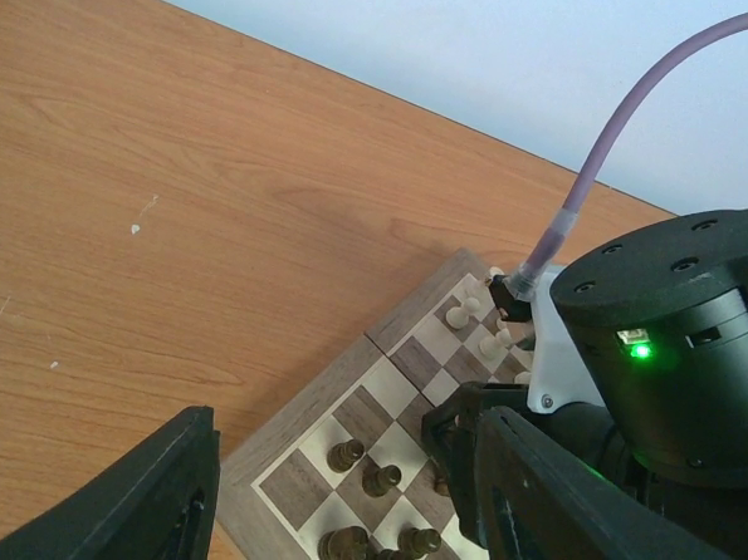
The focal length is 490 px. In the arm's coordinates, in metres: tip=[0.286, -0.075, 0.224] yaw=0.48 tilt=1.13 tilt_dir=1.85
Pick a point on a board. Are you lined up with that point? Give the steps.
Board: pixel (283, 497)
Going straight down, the gripper lands: below the picture
Gap right in the picture ≈ 0.041 m
Gap up in the picture ≈ 0.028 m
Picture right, in the arm's axes = (cos(yaw), sin(yaw)) = (cos(0.48), sin(0.48)) = (0.887, 0.462)
Picture up, in the arm's axes = (-sin(yaw), cos(yaw)) = (-0.462, 0.887)
Move = gap right × picture right + gap up × picture up = 0.041 × (0.887, 0.462) + 0.028 × (-0.462, 0.887) = (0.023, 0.044) m
Goal = tip + move = (0.286, -0.075) + (0.023, 0.044) = (0.309, -0.031) m
Length of the move = √(0.023² + 0.044²) = 0.050 m
Lined up (within 0.02 m)? 0.050 ≥ 0.02, so no
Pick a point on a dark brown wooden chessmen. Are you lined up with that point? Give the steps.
Dark brown wooden chessmen: pixel (350, 452)
Going straight down, the gripper lands: below the picture
Gap right in the picture ≈ 0.068 m
Gap up in the picture ≈ 0.049 m
Picture right, in the arm's axes = (cos(yaw), sin(yaw)) = (cos(0.48), sin(0.48)) = (0.887, 0.462)
Picture up, in the arm's axes = (-sin(yaw), cos(yaw)) = (-0.462, 0.887)
Move = gap right × picture right + gap up × picture up = 0.068 × (0.887, 0.462) + 0.049 × (-0.462, 0.887) = (0.038, 0.075) m
Goal = tip + move = (0.286, -0.075) + (0.038, 0.075) = (0.324, 0.000) m
Length of the move = √(0.038² + 0.075²) = 0.084 m
Lined up (within 0.02 m)? 0.084 ≥ 0.02, so no
